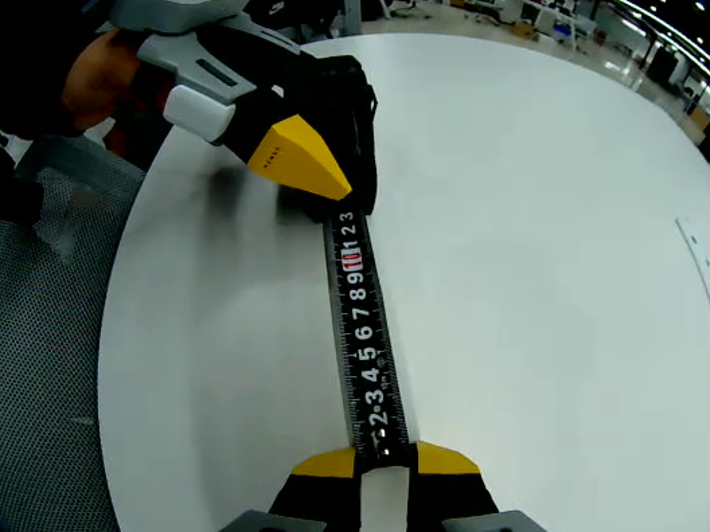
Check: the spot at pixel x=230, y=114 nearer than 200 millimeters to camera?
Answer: Yes.
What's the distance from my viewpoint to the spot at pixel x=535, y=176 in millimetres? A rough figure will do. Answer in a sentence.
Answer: The depth is 179 millimeters.
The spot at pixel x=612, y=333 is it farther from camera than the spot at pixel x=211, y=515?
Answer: Yes.
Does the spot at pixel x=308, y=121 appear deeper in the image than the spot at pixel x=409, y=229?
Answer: No.
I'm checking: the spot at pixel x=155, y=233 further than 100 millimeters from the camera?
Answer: Yes.
